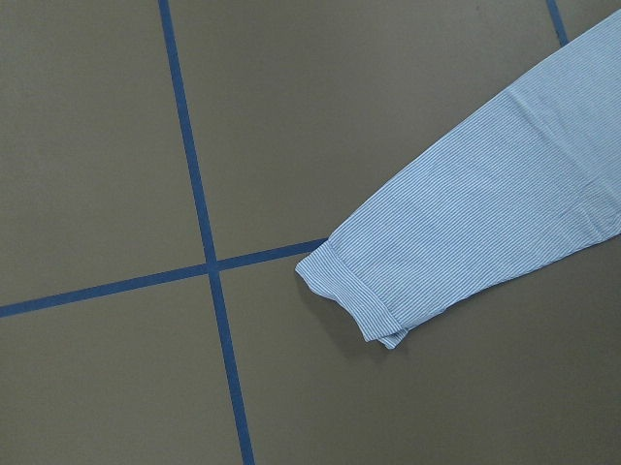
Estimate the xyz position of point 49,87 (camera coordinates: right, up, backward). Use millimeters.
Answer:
(-258, 146, -443)

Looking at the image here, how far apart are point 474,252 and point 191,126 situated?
0.30 m

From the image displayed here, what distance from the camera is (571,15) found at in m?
0.48

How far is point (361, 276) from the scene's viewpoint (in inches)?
16.49

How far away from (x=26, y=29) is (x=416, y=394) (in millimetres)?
522

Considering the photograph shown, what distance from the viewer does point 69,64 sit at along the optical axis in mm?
447

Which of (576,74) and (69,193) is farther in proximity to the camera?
(576,74)

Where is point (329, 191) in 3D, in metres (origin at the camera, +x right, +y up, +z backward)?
(0.018, 0.043, -0.437)

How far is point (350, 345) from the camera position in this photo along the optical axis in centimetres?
41.7

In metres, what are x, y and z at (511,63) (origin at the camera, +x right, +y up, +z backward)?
(0.207, 0.178, -0.465)

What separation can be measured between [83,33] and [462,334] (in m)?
0.47

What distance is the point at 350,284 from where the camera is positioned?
0.41 m

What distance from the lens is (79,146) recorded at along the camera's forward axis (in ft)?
1.43

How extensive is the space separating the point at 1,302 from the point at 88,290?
7.9 cm

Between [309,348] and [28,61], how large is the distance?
39.4 centimetres

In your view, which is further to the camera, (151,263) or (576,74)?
(576,74)

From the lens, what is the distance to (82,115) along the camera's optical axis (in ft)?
1.44

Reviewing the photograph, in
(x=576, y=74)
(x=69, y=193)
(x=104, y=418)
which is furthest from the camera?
(x=576, y=74)

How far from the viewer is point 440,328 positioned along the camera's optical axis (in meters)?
0.42

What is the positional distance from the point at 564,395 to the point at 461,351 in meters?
0.10

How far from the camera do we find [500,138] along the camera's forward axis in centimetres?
45.1

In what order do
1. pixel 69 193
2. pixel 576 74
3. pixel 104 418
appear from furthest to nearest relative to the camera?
pixel 576 74, pixel 69 193, pixel 104 418

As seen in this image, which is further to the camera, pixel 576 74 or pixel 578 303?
pixel 576 74
